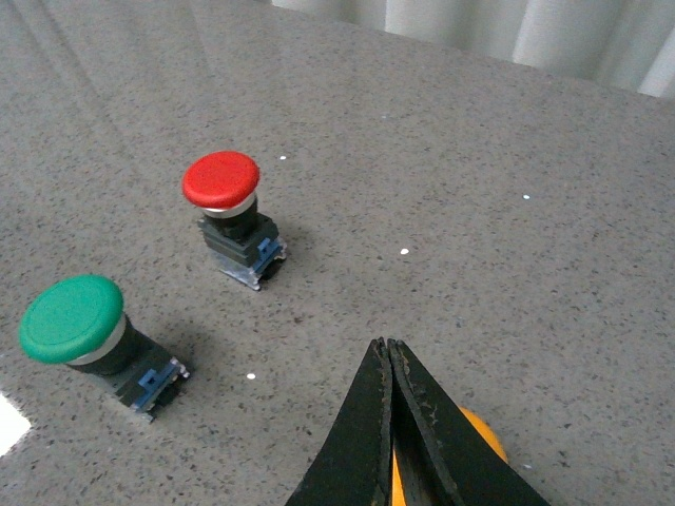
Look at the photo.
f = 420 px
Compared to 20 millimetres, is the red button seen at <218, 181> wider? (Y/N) Y.
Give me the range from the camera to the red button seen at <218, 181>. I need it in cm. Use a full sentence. Seen from the camera, the red button seen at <218, 181> lies at a depth of 20.3 centimetres.
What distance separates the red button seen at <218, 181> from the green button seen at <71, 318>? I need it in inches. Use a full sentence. The distance of the red button seen at <218, 181> from the green button seen at <71, 318> is about 3.4 inches.
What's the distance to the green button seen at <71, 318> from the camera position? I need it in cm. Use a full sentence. In camera coordinates, the green button seen at <71, 318> has a depth of 15.7 centimetres.
